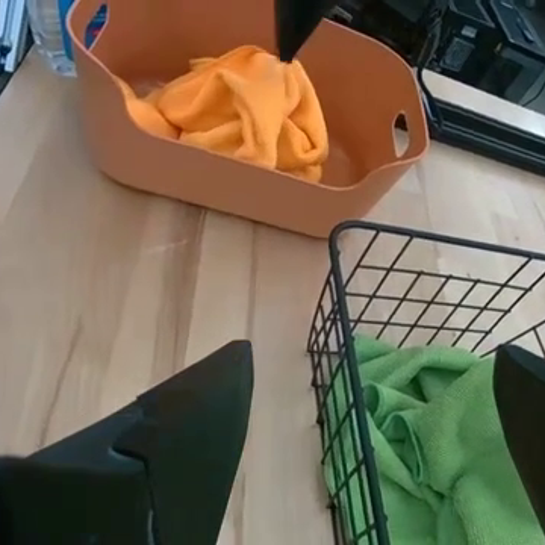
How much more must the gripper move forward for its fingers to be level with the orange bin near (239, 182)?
290 mm
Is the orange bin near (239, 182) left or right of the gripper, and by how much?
83 mm to the left
